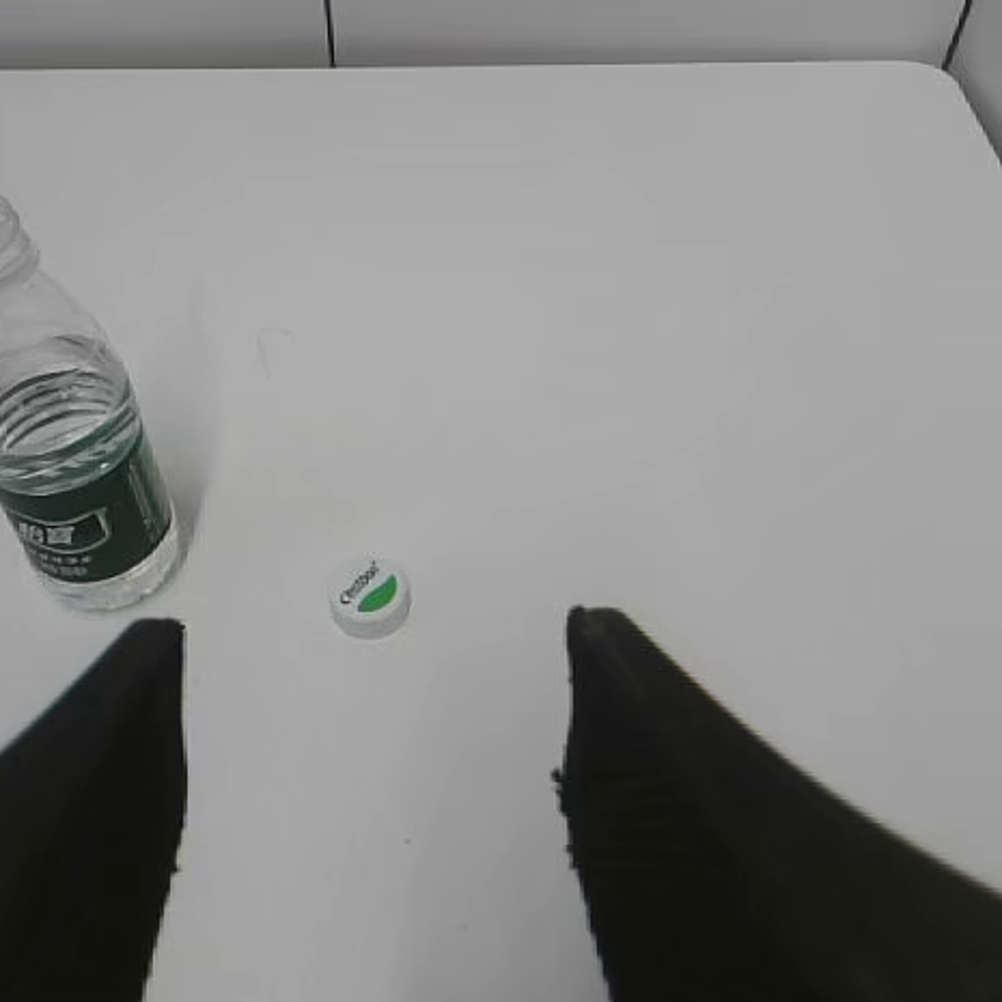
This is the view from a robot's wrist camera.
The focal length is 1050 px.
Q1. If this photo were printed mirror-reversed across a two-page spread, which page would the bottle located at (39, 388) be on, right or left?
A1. right

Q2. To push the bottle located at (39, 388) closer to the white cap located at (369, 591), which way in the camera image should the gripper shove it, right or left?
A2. right

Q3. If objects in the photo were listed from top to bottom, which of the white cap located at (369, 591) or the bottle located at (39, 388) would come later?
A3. the white cap

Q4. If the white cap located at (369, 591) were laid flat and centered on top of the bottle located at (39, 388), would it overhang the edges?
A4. no

